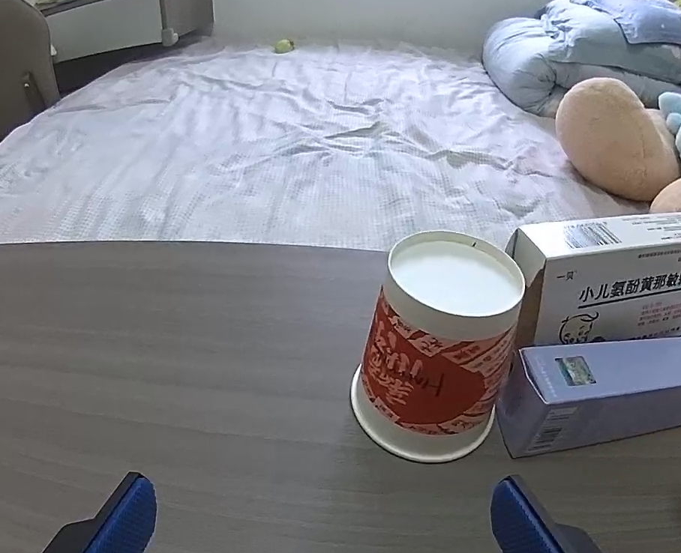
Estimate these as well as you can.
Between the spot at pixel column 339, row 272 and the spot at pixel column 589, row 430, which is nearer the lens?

The spot at pixel column 589, row 430 is in front.

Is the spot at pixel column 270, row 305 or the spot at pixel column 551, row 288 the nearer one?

The spot at pixel column 551, row 288 is in front.

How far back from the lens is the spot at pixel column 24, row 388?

Depth: 8.3 inches.

